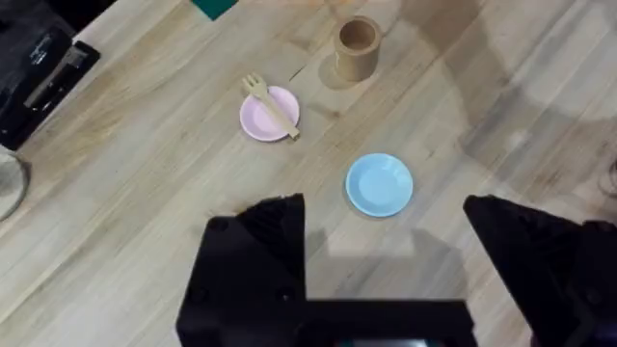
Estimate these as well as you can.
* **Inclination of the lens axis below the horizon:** 72°
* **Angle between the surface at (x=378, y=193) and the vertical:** 88°
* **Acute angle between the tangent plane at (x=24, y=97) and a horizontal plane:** 88°
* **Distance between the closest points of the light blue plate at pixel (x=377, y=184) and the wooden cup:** 10.4 centimetres
